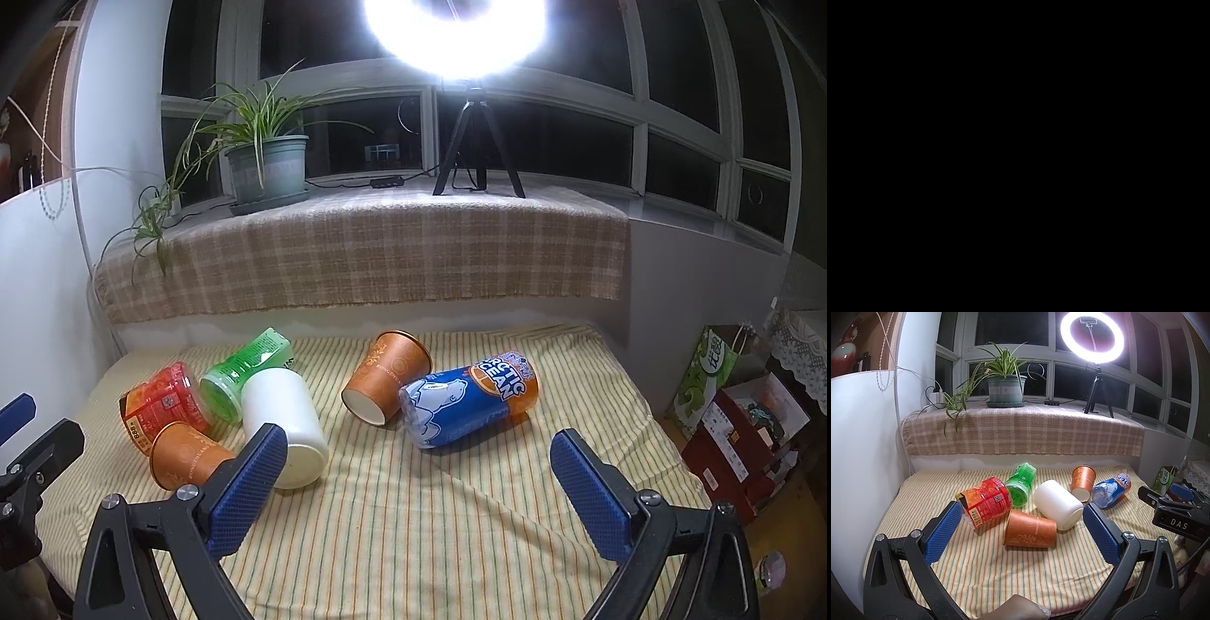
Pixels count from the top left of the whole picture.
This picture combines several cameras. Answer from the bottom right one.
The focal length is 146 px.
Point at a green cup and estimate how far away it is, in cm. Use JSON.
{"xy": [1022, 484], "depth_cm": 32.4}
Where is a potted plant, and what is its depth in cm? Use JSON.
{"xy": [1006, 388], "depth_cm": 45.5}
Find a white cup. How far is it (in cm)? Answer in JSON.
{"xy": [1058, 504], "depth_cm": 26.4}
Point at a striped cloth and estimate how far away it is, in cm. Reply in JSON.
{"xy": [997, 573], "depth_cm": 19.1}
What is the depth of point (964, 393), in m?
0.355
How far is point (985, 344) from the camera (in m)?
0.852
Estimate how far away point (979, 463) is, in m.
0.475
